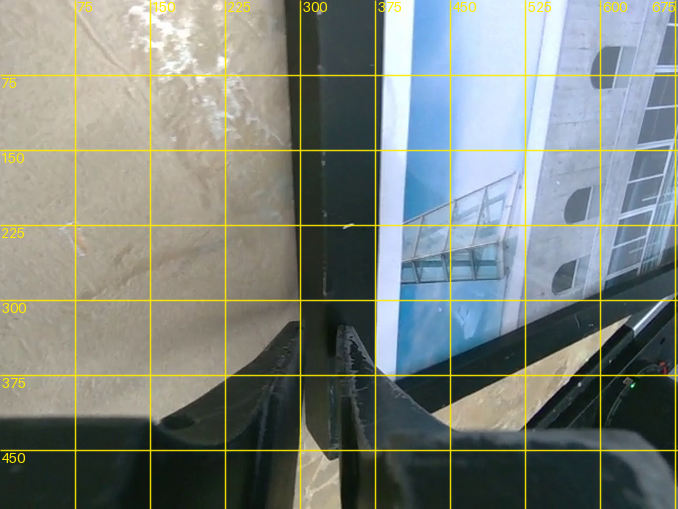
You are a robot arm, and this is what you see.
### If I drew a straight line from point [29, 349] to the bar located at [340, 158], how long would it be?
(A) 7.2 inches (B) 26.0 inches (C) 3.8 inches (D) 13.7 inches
(C)

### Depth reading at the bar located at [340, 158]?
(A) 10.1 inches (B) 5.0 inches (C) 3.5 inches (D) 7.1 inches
(B)

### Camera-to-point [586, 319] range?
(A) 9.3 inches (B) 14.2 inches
(A)

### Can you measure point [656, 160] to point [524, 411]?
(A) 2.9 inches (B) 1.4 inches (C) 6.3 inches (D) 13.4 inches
(C)

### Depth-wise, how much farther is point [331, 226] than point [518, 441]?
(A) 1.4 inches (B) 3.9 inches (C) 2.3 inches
(B)

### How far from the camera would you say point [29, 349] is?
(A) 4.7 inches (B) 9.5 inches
(A)

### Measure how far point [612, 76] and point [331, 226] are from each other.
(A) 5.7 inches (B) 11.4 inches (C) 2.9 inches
(A)

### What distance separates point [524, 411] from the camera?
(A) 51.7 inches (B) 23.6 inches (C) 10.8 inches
(C)

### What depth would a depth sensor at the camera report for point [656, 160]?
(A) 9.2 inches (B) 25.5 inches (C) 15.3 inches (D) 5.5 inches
(A)

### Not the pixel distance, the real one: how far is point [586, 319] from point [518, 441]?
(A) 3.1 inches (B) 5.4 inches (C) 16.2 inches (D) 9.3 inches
(D)

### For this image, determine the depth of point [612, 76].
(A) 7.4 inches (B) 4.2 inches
(A)

